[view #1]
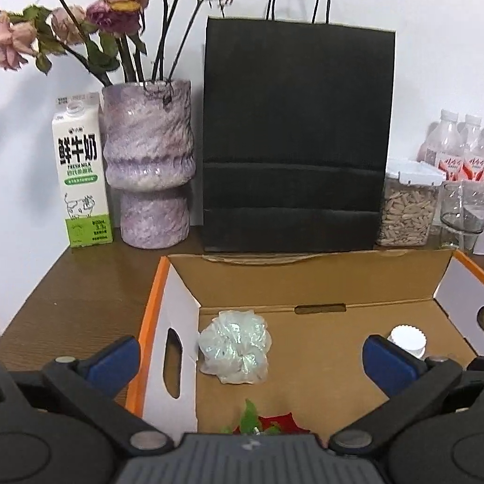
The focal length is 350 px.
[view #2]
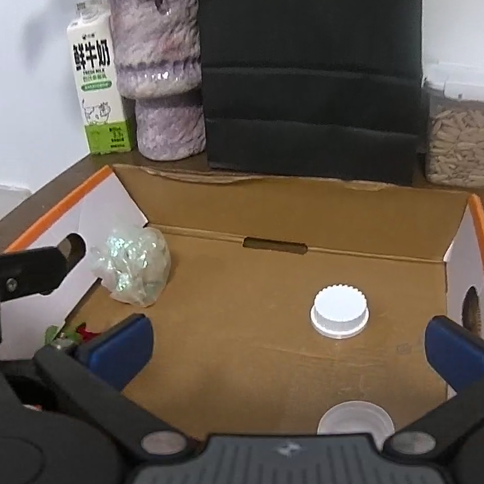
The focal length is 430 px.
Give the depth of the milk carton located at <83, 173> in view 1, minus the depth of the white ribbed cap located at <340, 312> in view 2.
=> 17.5 centimeters
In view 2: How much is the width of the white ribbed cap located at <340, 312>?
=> 4.1 centimeters
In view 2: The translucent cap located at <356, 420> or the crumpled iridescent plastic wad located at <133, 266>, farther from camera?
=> the crumpled iridescent plastic wad
